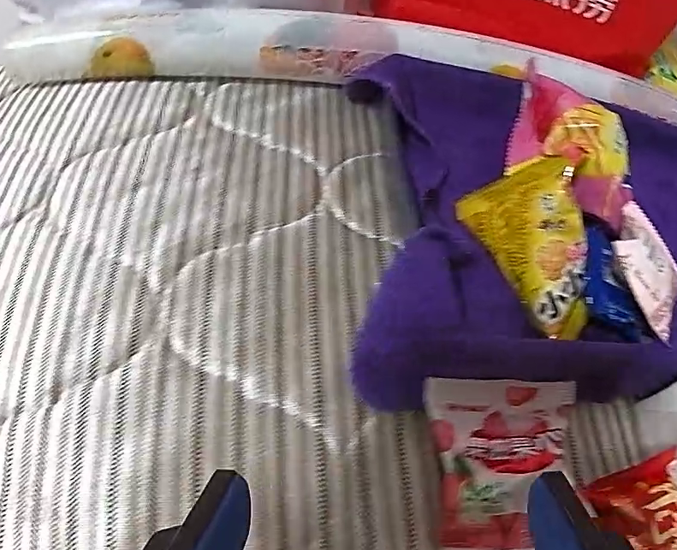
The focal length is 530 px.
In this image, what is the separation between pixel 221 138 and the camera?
0.956 ft

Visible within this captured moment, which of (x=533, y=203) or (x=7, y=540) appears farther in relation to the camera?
(x=533, y=203)

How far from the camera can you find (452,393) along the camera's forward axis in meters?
0.200

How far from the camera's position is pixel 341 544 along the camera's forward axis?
0.170 metres

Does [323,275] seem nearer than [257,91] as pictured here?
Yes

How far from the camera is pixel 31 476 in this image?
0.166m

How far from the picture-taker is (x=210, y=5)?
0.983ft

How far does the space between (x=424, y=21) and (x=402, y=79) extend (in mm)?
100

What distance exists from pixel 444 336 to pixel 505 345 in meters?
0.024

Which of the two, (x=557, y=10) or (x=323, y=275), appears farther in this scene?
(x=557, y=10)

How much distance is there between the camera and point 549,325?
222mm

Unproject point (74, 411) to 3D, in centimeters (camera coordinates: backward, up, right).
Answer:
(-18.5, -5.0, -10.6)

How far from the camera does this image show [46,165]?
263 mm

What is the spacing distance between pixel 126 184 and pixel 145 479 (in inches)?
6.13

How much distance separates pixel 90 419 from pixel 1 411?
4.2cm

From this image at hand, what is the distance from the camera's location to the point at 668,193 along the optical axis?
1.096 feet

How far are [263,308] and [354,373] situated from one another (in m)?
0.053

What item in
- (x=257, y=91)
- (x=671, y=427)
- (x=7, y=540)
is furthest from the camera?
(x=257, y=91)

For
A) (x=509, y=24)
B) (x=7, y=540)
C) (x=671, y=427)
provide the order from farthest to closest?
(x=509, y=24) → (x=671, y=427) → (x=7, y=540)

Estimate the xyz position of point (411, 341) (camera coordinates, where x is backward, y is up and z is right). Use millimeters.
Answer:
(-189, -24, 26)

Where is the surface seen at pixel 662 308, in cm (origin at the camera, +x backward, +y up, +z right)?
(-21.1, -1.2, 15.0)

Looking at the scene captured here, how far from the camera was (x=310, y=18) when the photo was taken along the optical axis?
30.0 centimetres

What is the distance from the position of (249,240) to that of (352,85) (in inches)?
4.82
